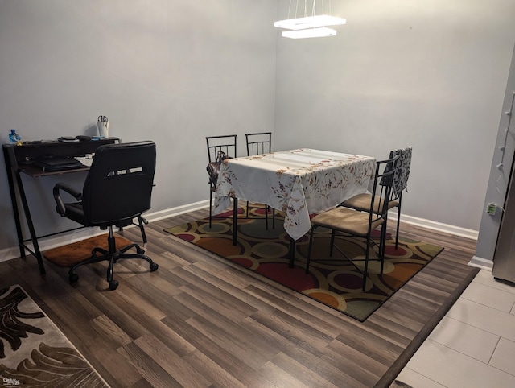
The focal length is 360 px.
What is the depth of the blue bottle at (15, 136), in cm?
277.7
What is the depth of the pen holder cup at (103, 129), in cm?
321.1
